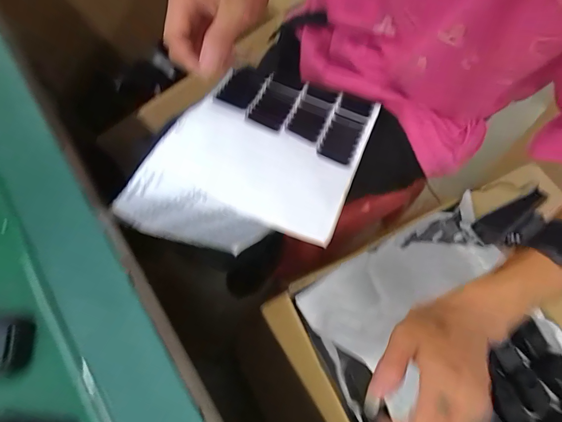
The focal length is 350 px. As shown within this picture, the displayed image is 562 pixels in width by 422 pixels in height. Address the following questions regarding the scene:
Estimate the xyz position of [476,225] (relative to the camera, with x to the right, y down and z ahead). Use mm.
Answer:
(198, 15, 350)

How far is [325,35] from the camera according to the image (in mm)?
443

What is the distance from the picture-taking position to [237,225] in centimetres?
37.3

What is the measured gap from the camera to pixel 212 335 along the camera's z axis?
723mm

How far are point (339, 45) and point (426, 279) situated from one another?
1.403 feet

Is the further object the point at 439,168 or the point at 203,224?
the point at 439,168

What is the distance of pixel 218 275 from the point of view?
2.553ft

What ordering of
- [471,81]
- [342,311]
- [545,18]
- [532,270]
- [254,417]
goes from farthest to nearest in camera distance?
[254,417] → [342,311] → [471,81] → [532,270] → [545,18]

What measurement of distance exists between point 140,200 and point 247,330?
20.02 inches

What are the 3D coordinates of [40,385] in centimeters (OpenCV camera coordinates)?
(-16.9, 12.2, 24.2)

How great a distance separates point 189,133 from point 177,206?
6.9 cm

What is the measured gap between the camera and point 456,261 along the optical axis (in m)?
0.62

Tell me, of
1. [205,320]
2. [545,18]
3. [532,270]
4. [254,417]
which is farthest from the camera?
[205,320]

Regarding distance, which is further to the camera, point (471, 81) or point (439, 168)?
point (439, 168)

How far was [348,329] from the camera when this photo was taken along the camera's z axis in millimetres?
583

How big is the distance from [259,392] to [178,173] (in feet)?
1.80

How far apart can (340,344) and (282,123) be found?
1.298ft

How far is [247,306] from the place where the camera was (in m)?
0.77

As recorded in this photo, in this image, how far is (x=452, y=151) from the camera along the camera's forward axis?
0.43 meters

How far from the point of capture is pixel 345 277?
2.012 feet

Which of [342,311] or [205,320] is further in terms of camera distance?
[205,320]

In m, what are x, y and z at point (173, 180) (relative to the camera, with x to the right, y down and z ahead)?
(-0.098, -0.028, 0.316)

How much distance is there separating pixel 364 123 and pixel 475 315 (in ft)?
0.68
